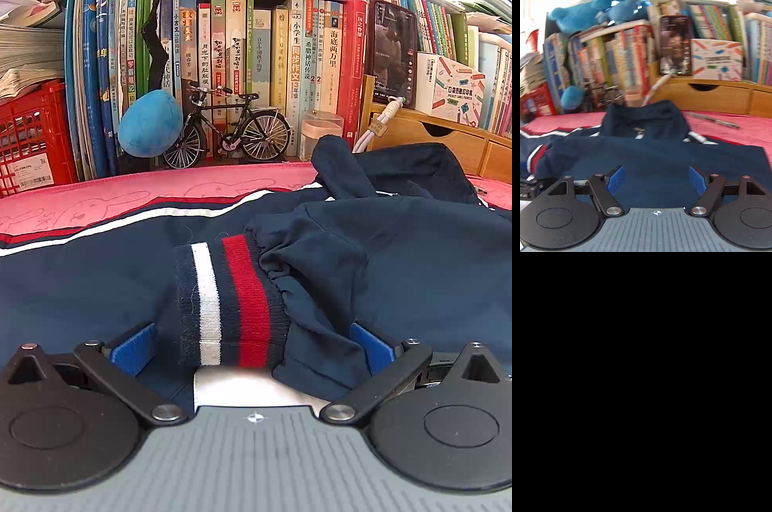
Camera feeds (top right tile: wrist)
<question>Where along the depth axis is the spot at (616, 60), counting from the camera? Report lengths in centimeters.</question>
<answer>Maybe 38.8cm.</answer>
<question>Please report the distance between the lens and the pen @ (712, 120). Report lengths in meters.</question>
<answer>That's 0.308m.</answer>
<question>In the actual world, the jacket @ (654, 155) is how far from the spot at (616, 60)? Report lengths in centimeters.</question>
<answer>Somewhere around 30.6cm.</answer>
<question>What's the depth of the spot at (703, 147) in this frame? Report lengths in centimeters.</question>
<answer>Somewhere near 22.0cm.</answer>
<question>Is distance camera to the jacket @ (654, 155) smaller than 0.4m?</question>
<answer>Yep</answer>
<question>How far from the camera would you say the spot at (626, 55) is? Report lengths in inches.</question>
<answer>It's 14.2in away.</answer>
